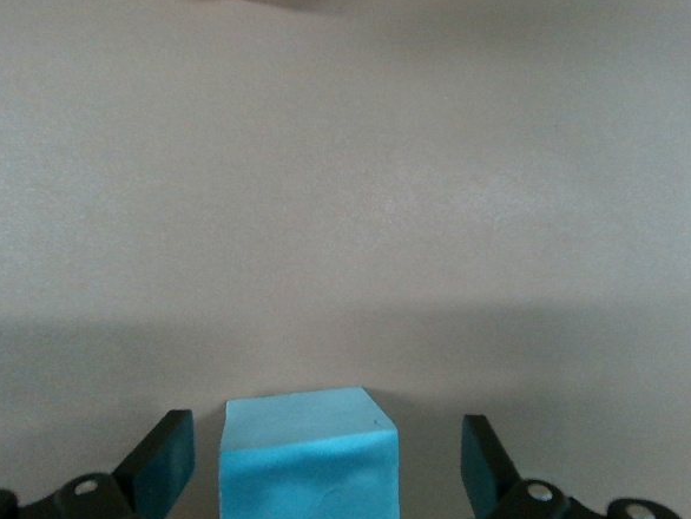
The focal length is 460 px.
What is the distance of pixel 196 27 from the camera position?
201 mm

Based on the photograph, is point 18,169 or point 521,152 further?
point 521,152

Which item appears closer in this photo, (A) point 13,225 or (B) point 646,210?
(A) point 13,225

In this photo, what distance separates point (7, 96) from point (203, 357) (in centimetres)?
13.2

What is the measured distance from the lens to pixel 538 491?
0.102 m

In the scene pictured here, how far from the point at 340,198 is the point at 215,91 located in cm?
7.2

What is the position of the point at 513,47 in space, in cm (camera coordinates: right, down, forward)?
(8.6, -10.8, 23.1)

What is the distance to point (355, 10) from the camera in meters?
0.215

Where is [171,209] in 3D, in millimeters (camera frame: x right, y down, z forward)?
(-75, -22, 198)

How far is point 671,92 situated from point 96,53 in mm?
292

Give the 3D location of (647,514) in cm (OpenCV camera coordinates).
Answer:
(6.3, 5.3, 9.2)

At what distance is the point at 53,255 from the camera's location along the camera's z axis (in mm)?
189

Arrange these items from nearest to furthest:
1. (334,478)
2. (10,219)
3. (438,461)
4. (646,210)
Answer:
1. (334,478)
2. (10,219)
3. (438,461)
4. (646,210)

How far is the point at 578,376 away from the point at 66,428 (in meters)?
0.242

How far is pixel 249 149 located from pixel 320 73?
0.048 meters

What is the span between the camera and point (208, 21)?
0.202 meters

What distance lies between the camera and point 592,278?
0.238 metres

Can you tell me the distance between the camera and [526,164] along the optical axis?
0.231 m

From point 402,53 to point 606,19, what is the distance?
0.119 metres

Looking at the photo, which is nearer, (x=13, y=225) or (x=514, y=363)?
(x=13, y=225)

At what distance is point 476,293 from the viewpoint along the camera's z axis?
0.738ft

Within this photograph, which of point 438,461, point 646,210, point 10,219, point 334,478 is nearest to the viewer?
point 334,478

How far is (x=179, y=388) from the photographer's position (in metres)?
0.198
